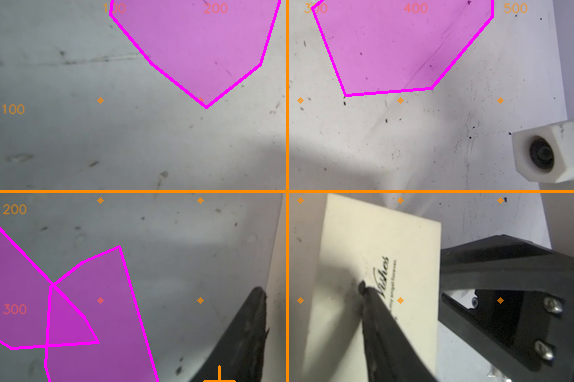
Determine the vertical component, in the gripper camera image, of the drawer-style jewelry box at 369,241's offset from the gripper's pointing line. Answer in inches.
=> 0.6 in up.
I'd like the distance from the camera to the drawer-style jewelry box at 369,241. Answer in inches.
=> Roughly 4.0 in.
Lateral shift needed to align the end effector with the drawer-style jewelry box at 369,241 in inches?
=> 0.9 in right.
